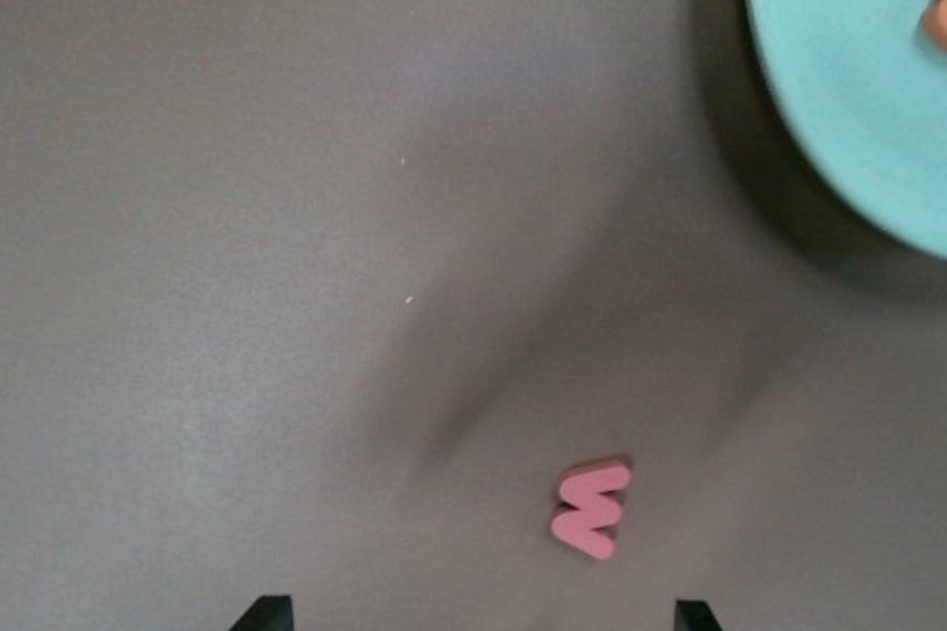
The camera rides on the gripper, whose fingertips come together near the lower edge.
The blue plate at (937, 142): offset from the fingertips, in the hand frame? 14.9 centimeters right, then 13.3 centimeters up, then 6.8 centimeters forward
